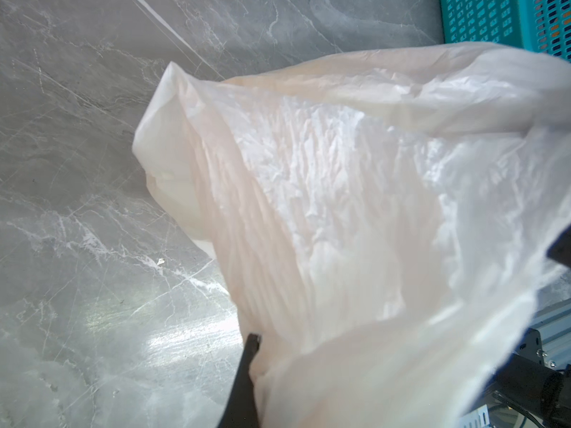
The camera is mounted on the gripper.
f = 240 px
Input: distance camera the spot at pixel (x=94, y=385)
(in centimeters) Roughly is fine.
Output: 22 cm or so.
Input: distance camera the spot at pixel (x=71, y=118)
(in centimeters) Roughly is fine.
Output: 21 cm or so.
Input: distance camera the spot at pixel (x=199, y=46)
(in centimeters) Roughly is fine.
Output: 26 cm or so.
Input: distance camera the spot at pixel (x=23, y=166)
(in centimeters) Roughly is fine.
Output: 20 cm or so.
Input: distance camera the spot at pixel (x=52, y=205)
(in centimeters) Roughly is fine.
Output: 21 cm or so.
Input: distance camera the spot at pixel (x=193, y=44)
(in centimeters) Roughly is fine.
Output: 26 cm or so.
